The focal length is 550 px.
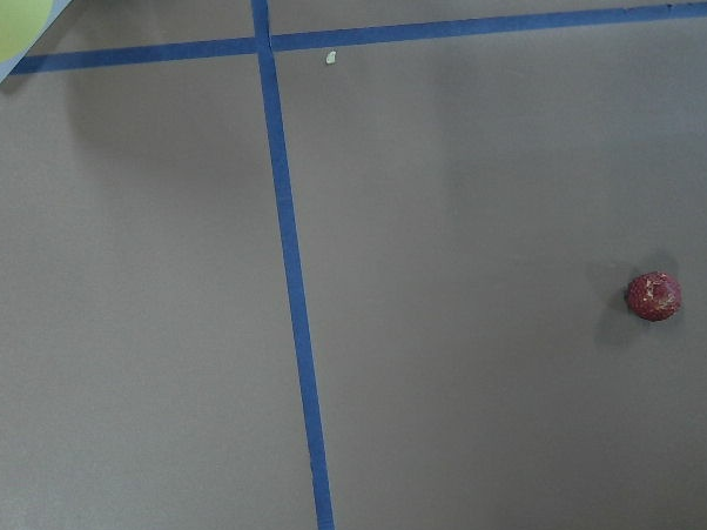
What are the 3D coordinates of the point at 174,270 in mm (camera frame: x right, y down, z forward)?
(-106, 3, 324)

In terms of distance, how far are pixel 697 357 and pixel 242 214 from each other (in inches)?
12.23

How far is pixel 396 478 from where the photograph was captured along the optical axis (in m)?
0.341

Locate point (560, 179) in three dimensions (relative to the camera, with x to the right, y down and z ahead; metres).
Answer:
(0.132, -0.055, 0.350)

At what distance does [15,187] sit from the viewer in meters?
0.313

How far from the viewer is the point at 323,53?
332 millimetres

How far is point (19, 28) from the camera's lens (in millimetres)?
237

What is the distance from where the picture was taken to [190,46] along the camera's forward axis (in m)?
0.323

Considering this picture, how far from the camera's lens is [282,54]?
329mm

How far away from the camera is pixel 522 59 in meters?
0.346

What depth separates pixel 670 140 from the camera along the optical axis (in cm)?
35.9

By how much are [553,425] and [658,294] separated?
0.104 metres

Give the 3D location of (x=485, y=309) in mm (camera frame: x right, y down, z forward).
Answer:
(83, 28, 346)

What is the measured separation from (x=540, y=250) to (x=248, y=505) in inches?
9.49

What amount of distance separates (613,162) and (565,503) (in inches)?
8.77

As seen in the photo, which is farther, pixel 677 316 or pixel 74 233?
pixel 677 316

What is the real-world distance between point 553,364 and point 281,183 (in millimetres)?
207

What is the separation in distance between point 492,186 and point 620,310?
11.7cm

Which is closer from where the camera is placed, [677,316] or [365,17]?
[365,17]

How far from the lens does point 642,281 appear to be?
338 mm

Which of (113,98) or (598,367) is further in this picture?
(598,367)
